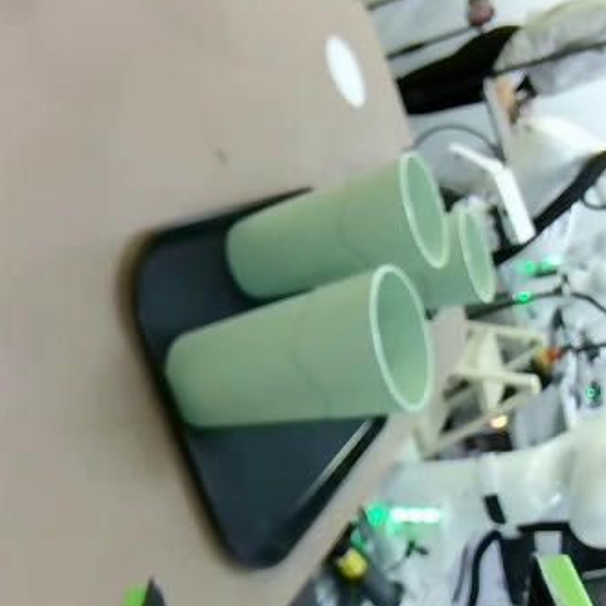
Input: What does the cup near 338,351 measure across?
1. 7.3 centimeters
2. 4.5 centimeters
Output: 1
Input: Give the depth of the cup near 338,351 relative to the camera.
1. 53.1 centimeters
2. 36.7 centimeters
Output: 2
